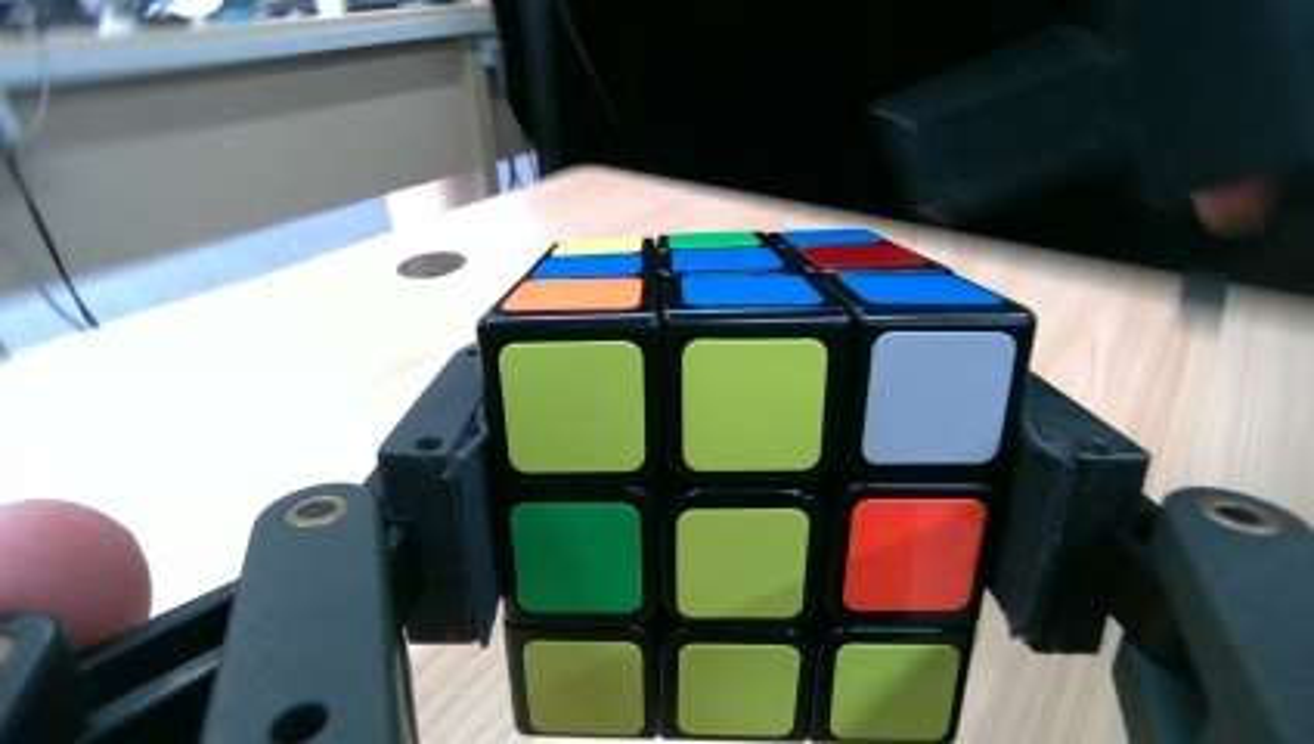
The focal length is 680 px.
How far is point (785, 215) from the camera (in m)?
0.552
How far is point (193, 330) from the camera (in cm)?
39.8
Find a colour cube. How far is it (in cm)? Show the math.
Pixel: (754, 382)
Edges: (494, 485), (1002, 485)
Apparent size = 1002 - 494 = 508 px
Physical size ~ 6.0 cm
Distance from the camera = focal length * physical size / apparent size = 680 * 6.0 / 508 = 8.0 cm
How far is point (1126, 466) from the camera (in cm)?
6.9
